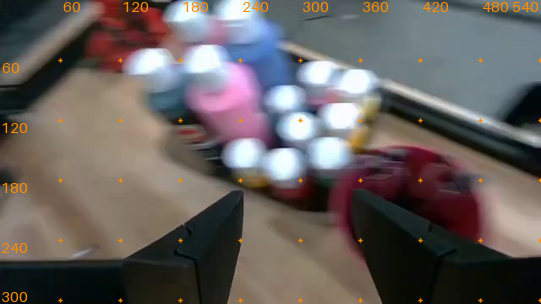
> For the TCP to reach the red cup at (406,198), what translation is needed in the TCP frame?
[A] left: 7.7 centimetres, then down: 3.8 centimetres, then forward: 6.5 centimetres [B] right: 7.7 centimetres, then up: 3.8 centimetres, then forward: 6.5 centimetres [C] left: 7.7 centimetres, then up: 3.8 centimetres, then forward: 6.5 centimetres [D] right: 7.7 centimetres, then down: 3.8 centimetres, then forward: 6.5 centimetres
D
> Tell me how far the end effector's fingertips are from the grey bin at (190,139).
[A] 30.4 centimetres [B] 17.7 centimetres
B
